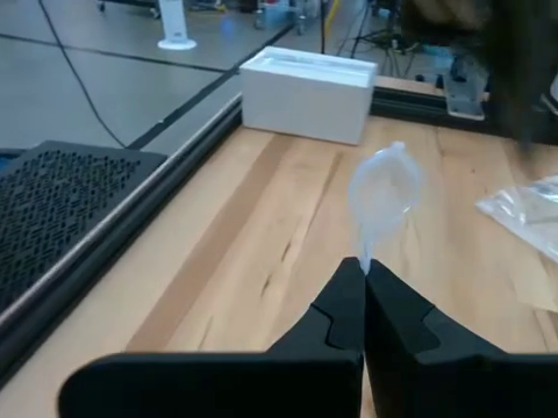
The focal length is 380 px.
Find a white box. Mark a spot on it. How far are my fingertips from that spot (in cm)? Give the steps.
Where the fingertips would meet: pixel (364, 278), depth ≈ 11.0 cm
White box: pixel (307, 88), depth ≈ 45.6 cm
Forward = object depth − fingertip depth = 45.6 − 11.0 = 34.6 cm
Right of the fingertips ≈ -3.7 cm
Down from the fingertips ≈ -16.9 cm
Distance = √(forward² + right² + down²) = √(34.6² + (-3.7)² + (-16.9)²) = 38.7 cm
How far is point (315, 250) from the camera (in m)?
0.336
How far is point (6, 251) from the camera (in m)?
0.496
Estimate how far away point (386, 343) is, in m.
0.075
